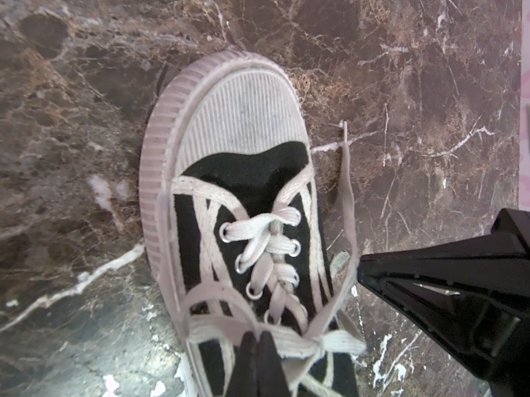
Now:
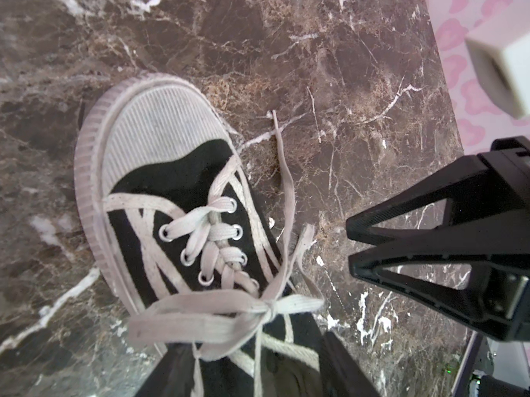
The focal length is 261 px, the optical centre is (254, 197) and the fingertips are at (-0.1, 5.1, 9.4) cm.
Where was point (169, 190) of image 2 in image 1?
[237, 185]
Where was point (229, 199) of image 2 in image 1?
[295, 211]
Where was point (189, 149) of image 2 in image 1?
[268, 146]
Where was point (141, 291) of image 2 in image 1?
[188, 288]
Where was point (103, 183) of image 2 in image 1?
[177, 161]
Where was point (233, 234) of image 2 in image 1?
[290, 250]
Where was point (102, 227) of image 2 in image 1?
[164, 208]
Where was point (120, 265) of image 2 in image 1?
[174, 254]
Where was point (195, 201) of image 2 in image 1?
[259, 203]
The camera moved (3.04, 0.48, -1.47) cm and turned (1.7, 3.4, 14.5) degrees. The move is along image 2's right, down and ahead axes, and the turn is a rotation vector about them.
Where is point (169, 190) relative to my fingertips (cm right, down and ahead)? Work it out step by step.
In image 1: (237, 185)
Lens distortion: small
With the camera's turn undone = (237, 185) rotated by (-1.7, -3.4, -14.5) degrees = (220, 199)
Shift in x = 220 - 169 = 51 px
Pixels from centre = 220 - 254 = -34 px
Depth = (focal length * move right - pixels from centre * move ahead) / shift = (261 * 3.04 - (-34) * (-1.47)) / 51 = (793.44 - 49.98) / 51 = 743.46 / 51 = 14.6 cm
Right of the camera = (x - centre x) * depth / focal length = (169 - 254) * 14.6 / 261 = -4.8 cm
Down from the camera = (y - centre y) * depth / focal length = (190 - 197) * 14.6 / 261 = -0.4 cm
From the fingertips = (right, down, depth) - fingertips = (-4.8, -0.4, 14.6) - (-0.1, 5.1, 9.4) = (-4.7, -5.5, 5.2) cm
Between the fingers? no
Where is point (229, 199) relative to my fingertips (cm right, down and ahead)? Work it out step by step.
In image 1: (295, 211)
Lens distortion: small
With the camera's turn undone = (295, 211) rotated by (-1.7, -3.4, -14.5) degrees = (283, 210)
Shift in x = 283 - 229 = 54 px
Pixels from centre = 283 - 254 = 29 px
Depth = (focal length * move right - pixels from centre * move ahead) / shift = (261 * 3.04 - 29 * (-1.47)) / 54 = (793.44 - (-42.63)) / 54 = 836.07 / 54 = 15.5 cm
Right of the camera = (x - centre x) * depth / focal length = (229 - 254) * 15.5 / 261 = -1.5 cm
Down from the camera = (y - centre y) * depth / focal length = (199 - 197) * 15.5 / 261 = 0.1 cm
From the fingertips = (right, down, depth) - fingertips = (-1.5, 0.1, 15.5) - (-0.1, 5.1, 9.4) = (-1.4, -5.0, 6.1) cm
Between the fingers? no
